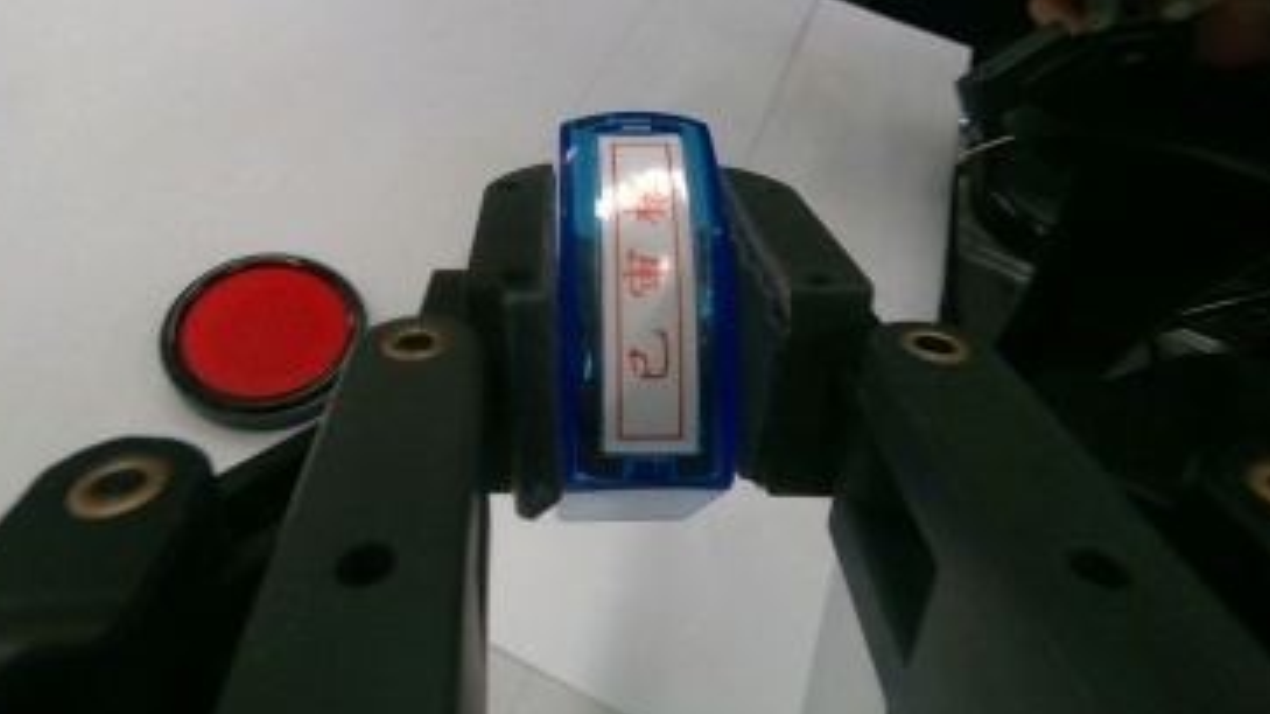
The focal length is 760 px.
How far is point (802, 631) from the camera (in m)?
0.25
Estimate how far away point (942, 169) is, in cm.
41.6
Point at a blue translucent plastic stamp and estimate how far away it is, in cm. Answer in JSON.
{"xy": [648, 400], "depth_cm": 9.8}
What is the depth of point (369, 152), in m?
0.34
